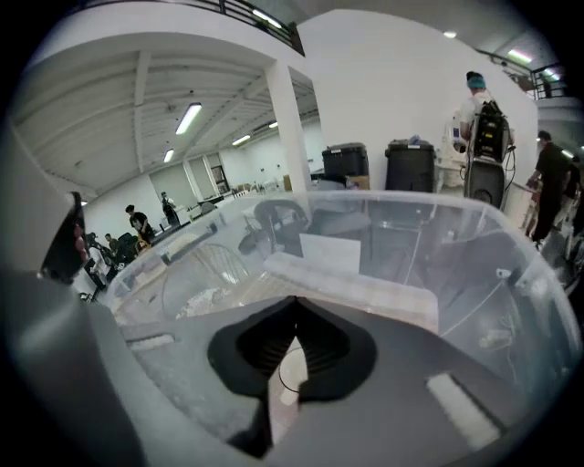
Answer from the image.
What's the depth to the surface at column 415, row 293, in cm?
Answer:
About 30.5 cm
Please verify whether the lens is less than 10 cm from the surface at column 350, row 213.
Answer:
No
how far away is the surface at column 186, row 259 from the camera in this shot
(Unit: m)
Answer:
About 0.308 m
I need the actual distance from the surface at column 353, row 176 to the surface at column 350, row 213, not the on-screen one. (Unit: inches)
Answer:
About 64.7 in
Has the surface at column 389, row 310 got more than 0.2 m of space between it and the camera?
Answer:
Yes
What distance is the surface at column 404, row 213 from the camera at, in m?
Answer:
About 0.206 m
